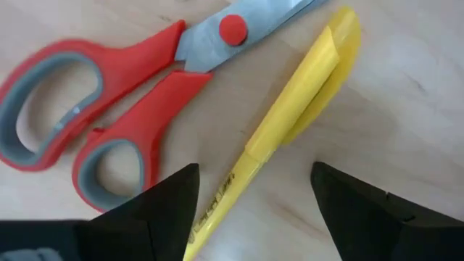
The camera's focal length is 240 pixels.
<question>After rotating the image 180 degrees, does the yellow highlighter at x=321, y=75 appear to the left of the red scissors at x=204, y=46?</question>
<answer>Yes</answer>
<question>If the red scissors at x=204, y=46 is handed over to where the yellow highlighter at x=321, y=75 sits, which way does it travel in the image, right or left?</question>
<answer>Right</answer>
